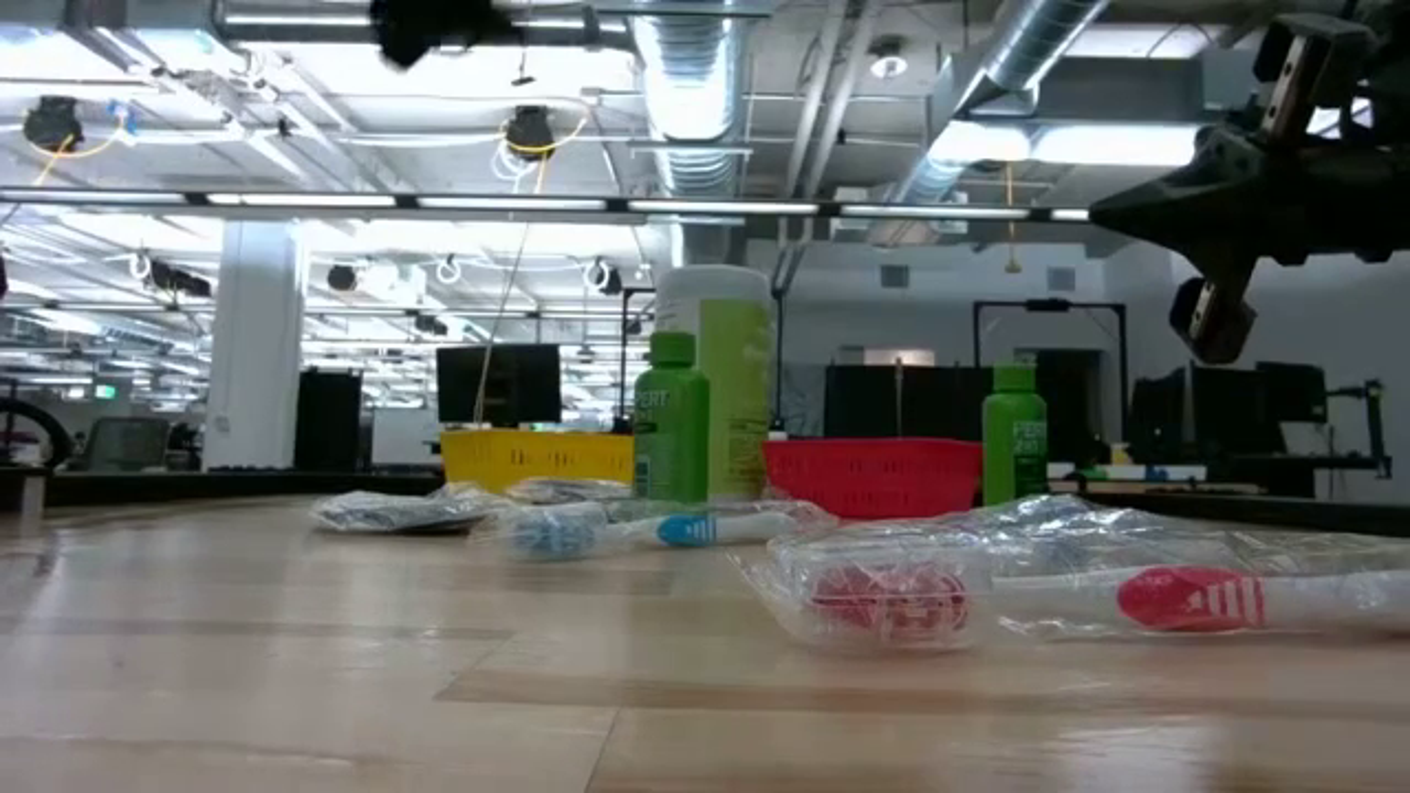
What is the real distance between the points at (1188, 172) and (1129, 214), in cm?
4.1
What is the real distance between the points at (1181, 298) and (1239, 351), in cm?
5.6
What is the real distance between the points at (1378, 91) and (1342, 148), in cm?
6.1
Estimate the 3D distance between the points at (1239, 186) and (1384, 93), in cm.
12.1
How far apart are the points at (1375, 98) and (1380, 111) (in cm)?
0.9
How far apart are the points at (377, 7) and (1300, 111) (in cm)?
49.1
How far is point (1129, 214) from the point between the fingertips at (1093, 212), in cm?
1.8
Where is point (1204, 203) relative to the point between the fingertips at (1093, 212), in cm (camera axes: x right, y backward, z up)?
4.2, 3.0, -0.3
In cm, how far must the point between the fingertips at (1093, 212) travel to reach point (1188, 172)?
5.2
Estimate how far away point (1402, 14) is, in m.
0.387
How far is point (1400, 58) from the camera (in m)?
0.387
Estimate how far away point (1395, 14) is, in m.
0.390
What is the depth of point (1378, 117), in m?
0.402
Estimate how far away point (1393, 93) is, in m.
0.391
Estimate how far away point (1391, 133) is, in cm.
40.7
